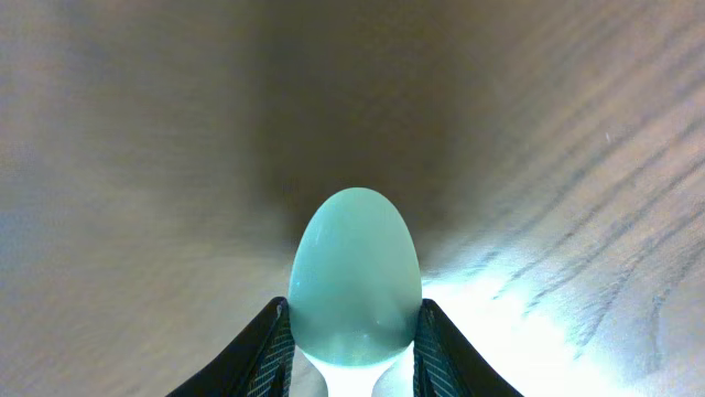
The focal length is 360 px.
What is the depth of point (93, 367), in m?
0.139
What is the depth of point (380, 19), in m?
0.097
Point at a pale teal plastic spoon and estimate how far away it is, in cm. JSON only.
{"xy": [356, 276], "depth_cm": 8.4}
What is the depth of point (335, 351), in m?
0.085
